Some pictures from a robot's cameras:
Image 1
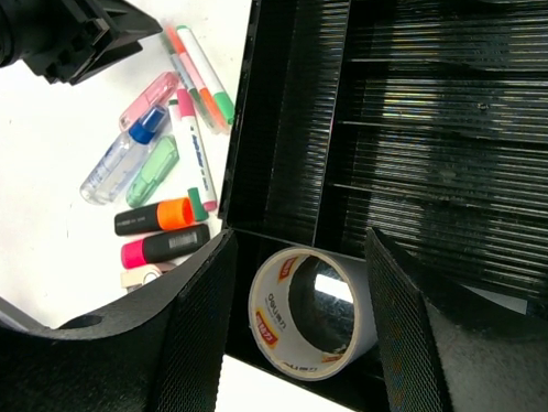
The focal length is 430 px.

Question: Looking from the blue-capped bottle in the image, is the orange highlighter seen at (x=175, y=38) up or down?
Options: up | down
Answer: up

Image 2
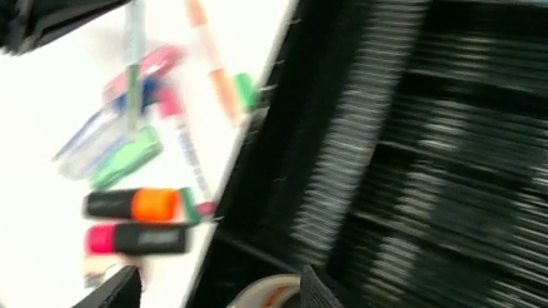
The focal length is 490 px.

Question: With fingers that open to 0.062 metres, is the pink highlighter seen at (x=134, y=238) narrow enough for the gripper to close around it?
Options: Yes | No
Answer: Yes

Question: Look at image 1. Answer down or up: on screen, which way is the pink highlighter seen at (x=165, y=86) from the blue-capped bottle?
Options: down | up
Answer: up

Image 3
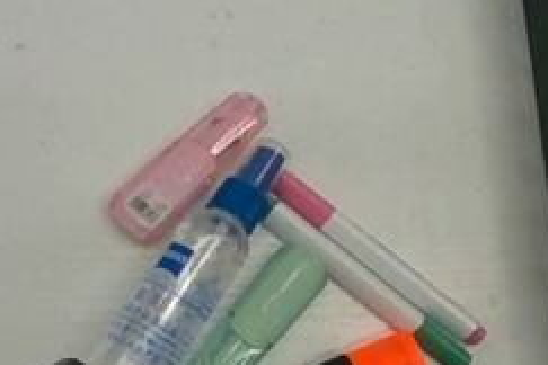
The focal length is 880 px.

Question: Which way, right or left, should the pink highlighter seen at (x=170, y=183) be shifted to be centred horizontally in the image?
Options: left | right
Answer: right

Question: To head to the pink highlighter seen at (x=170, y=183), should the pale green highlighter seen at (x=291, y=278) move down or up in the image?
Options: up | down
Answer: up

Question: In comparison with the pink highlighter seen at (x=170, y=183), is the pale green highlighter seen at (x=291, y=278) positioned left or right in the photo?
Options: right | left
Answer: right

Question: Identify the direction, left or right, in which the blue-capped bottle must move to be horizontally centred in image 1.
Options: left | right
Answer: right

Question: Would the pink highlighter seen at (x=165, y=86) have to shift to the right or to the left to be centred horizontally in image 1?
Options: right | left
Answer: right

